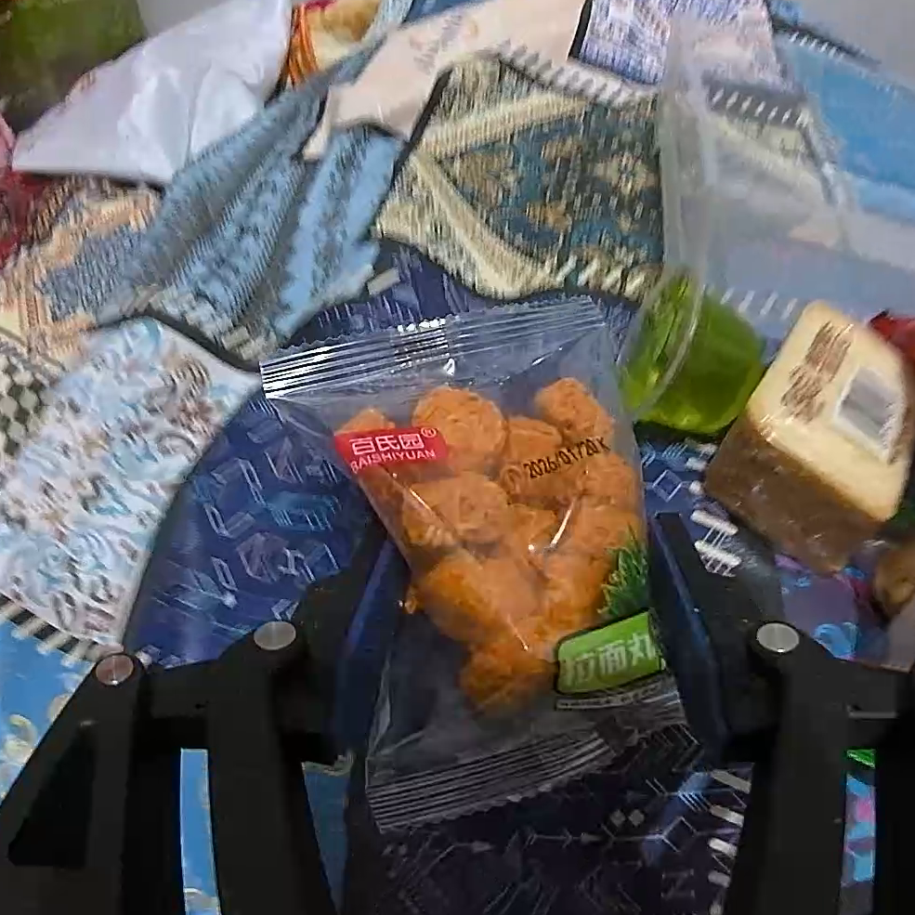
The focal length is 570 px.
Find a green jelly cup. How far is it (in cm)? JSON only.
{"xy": [692, 363], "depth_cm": 17.1}
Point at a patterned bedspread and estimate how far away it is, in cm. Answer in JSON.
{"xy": [65, 433], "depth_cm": 16.8}
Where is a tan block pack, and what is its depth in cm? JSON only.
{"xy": [817, 433], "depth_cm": 14.6}
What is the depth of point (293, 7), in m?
0.603
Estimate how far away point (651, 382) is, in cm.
17.2
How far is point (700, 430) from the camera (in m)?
0.183
